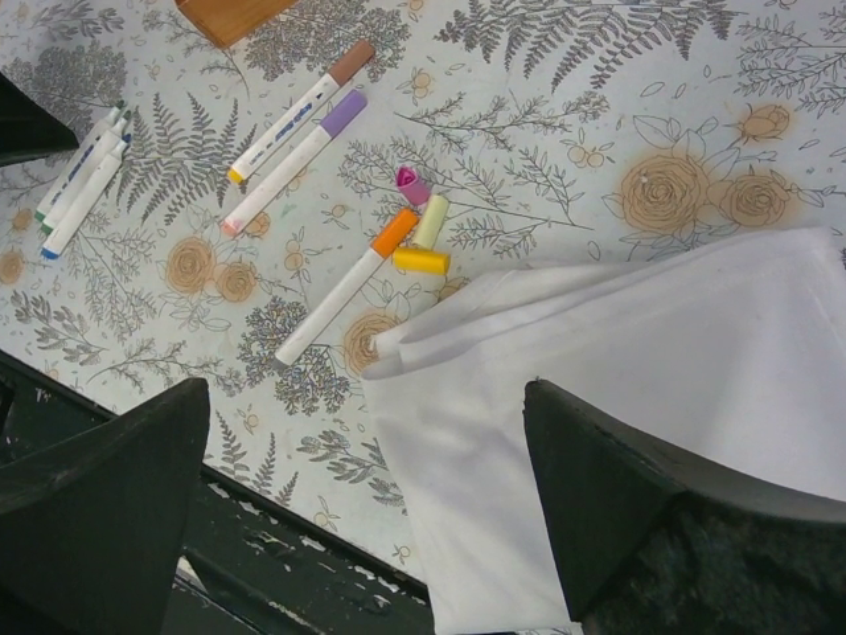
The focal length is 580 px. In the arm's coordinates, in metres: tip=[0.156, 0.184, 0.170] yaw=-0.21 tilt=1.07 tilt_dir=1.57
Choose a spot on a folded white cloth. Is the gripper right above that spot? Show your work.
Folded white cloth: at (662, 371)
Going straight down, the gripper lands at: (475, 401)
Gap right in the picture ≈ 0.085 m
Gap up in the picture ≈ 0.013 m
Picture right, in the arm's axes = (cos(yaw), sin(yaw)) = (cos(-0.21), sin(-0.21)) = (0.978, -0.208)
Picture up, in the arm's axes = (-sin(yaw), cos(yaw)) = (0.208, 0.978)
Move = gap right · picture right + gap up · picture up = 0.085 · (0.978, -0.208) + 0.013 · (0.208, 0.978) = (0.086, -0.005) m
Goal = tip + move = (0.156, 0.184) + (0.086, -0.005) = (0.242, 0.179) m
Distance to move = √(0.086² + (-0.005)²) = 0.086 m
Lined up (within 0.02 m)? 0.086 ≥ 0.02, so no
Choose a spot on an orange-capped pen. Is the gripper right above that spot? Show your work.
Orange-capped pen: at (345, 289)
Going straight down, the gripper lands at: (475, 401)
Gap right in the picture ≈ -0.075 m
Gap up in the picture ≈ 0.066 m
Picture right, in the arm's axes = (cos(yaw), sin(yaw)) = (cos(-0.21), sin(-0.21)) = (0.978, -0.208)
Picture up, in the arm's axes = (-sin(yaw), cos(yaw)) = (0.208, 0.978)
Move = gap right · picture right + gap up · picture up = -0.075 · (0.978, -0.208) + 0.066 · (0.208, 0.978) = (-0.060, 0.080) m
Goal = tip + move = (0.156, 0.184) + (-0.060, 0.080) = (0.096, 0.264) m
Distance to move = √((-0.060)² + 0.080²) = 0.100 m
Lined up (within 0.02 m)? 0.100 ≥ 0.02, so no
